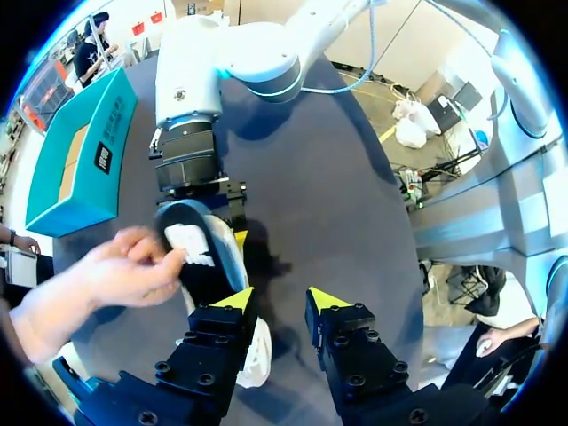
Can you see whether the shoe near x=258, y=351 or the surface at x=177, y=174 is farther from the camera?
The shoe near x=258, y=351.

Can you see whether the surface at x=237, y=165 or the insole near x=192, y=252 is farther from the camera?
The surface at x=237, y=165.

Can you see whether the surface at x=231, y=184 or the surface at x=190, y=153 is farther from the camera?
The surface at x=231, y=184.

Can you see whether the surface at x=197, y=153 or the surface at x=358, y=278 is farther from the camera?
The surface at x=358, y=278.

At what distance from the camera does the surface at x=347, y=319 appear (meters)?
0.075 m.

